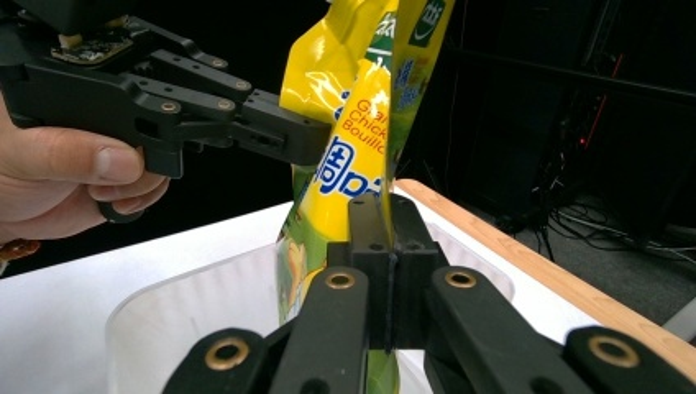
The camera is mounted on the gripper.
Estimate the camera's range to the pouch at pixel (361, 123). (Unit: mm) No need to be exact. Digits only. 105
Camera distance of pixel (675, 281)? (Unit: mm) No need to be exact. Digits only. 1359
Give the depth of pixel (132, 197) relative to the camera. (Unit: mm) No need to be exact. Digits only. 192
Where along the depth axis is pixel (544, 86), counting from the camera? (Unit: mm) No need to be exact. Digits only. 1368
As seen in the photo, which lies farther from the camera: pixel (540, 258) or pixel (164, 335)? pixel (540, 258)
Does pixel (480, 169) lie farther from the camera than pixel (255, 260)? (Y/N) Y
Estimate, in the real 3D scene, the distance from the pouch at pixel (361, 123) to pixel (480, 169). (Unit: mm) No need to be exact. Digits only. 1680
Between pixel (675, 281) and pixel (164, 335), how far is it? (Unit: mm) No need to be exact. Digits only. 1791
